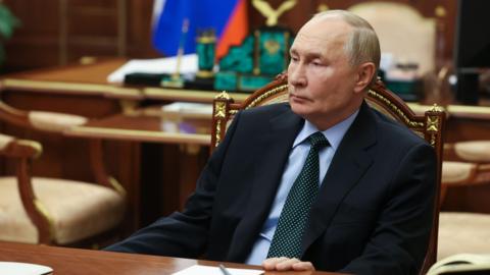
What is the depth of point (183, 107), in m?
8.925
